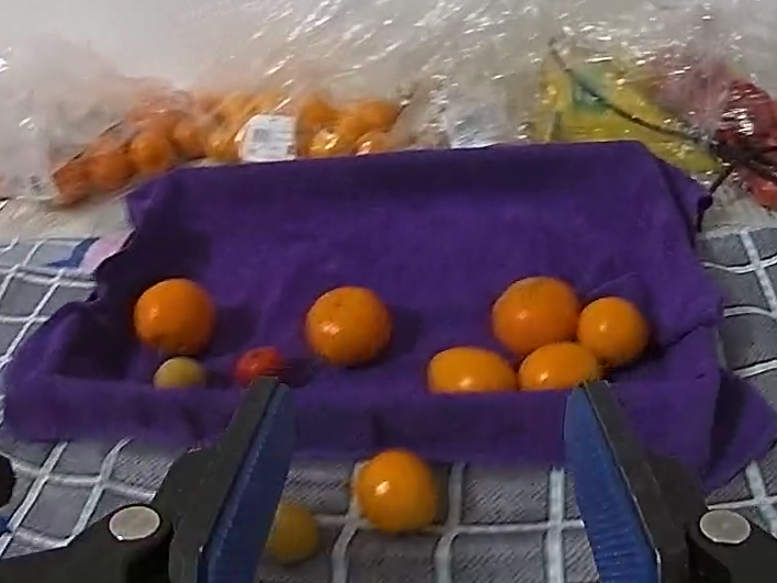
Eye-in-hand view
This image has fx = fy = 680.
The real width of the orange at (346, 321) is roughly 4.3 cm.
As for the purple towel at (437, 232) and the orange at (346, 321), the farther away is the purple towel.
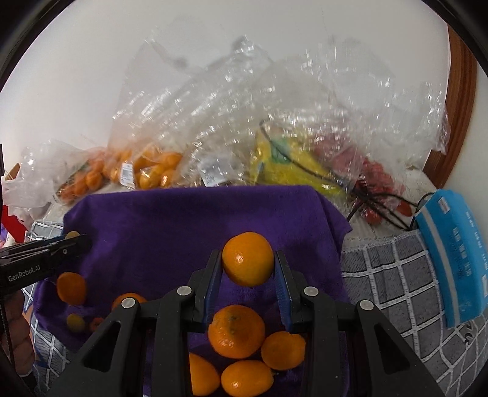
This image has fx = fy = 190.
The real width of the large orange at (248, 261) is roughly 3.1 cm.
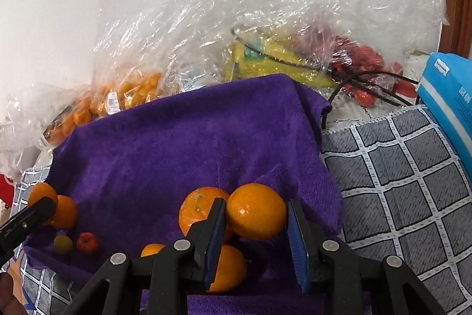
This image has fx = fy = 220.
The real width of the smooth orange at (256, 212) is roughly 3.1 cm.
